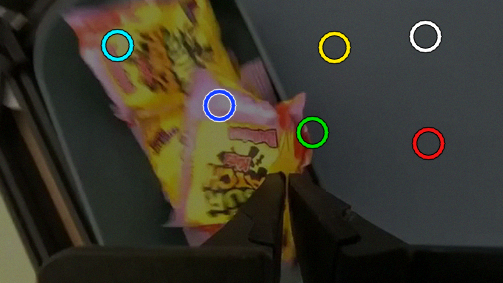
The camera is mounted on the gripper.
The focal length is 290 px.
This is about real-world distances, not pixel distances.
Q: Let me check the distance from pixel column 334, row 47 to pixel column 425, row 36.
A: Around 4 centimeters
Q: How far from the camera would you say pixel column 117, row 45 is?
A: Around 13 centimeters
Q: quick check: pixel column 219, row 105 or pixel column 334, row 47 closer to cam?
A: Pixel column 219, row 105
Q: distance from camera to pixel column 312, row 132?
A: Around 16 centimeters
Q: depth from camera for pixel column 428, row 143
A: Around 14 centimeters
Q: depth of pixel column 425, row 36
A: Around 14 centimeters
